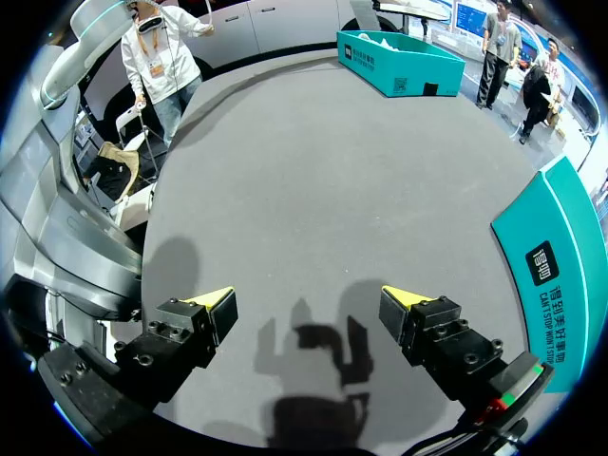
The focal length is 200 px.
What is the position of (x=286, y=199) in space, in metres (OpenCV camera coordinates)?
(-0.033, -0.028, 0.307)

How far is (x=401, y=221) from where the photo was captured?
0.26 m

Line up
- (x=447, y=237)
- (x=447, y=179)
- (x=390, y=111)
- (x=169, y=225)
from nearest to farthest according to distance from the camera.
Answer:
(x=447, y=237) < (x=447, y=179) < (x=169, y=225) < (x=390, y=111)

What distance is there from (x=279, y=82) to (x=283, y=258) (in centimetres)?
58.2

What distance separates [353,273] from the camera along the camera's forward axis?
0.24m

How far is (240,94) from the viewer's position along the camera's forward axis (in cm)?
54.4

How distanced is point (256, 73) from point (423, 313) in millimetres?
886

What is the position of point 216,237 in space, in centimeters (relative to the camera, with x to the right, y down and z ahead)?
(-14.2, 3.0, 28.9)

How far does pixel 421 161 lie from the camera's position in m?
0.31

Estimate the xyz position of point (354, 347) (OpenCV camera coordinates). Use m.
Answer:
(0.054, 0.149, 0.194)

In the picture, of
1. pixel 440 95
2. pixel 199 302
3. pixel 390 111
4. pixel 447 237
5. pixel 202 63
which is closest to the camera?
pixel 199 302

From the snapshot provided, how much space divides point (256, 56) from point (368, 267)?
2.63 m

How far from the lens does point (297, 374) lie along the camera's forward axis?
0.18 metres

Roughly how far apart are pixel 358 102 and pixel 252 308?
489 millimetres

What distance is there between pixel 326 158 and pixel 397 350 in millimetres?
313

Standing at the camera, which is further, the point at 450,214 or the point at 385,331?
the point at 450,214

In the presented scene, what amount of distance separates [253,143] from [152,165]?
82.14 inches

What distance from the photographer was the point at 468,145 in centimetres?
32.4

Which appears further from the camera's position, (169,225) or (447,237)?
(169,225)

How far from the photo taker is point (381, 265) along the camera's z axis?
239 mm

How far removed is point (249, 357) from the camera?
198 mm

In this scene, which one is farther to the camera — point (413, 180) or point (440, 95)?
point (440, 95)

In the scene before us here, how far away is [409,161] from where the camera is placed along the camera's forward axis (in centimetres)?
31.7
